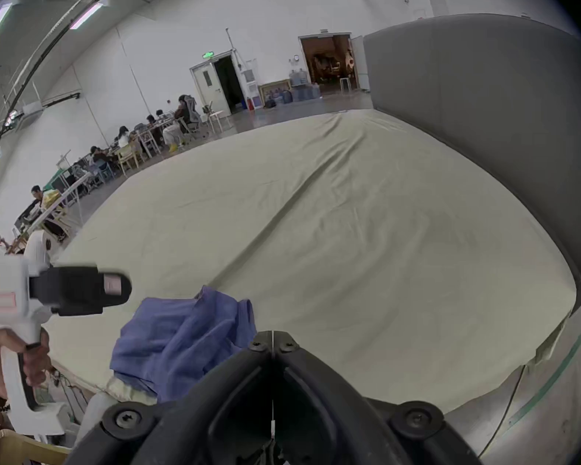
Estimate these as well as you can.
range to the spot at [388, 229]: 0.39 metres.
more remote of the spot at [308, 82] and the spot at [402, 221]: The spot at [308, 82].
the spot at [265, 80] distance from the spot at [388, 229]: 6.98 metres.
